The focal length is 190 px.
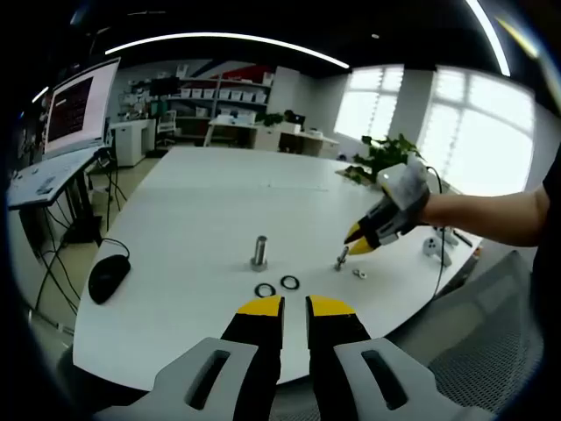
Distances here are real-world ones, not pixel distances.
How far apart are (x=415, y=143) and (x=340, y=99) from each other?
262.9 cm

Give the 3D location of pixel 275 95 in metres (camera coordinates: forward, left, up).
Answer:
(4.738, 0.488, 3.543)

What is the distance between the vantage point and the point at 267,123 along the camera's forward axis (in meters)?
3.12

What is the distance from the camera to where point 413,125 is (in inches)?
88.62

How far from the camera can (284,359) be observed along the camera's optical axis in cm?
19.2

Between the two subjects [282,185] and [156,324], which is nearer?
[156,324]

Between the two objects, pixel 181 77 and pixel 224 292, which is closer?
pixel 224 292

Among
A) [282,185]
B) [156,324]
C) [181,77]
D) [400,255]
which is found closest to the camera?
[156,324]

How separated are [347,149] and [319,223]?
3825mm

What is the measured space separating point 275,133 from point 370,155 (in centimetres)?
225.6

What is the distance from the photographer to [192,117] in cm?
407.8

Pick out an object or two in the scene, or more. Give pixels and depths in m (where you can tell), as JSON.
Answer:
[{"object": "small bolt", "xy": [341, 258], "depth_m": 0.356}, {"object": "large threaded stud", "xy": [259, 252], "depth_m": 0.311}, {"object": "white counter", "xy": [202, 210], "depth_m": 0.445}, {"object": "small nut", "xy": [358, 273], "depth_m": 0.372}, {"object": "computer mouse", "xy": [108, 276]}]

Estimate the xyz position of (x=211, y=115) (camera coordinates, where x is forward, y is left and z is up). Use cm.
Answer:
(436.8, 227.1, 277.6)

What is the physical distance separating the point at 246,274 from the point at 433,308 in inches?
16.23

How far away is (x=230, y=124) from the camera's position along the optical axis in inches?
108.78

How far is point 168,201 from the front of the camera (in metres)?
0.44

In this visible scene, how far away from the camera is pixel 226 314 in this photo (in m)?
0.23

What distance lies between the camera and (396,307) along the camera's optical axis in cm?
29.8
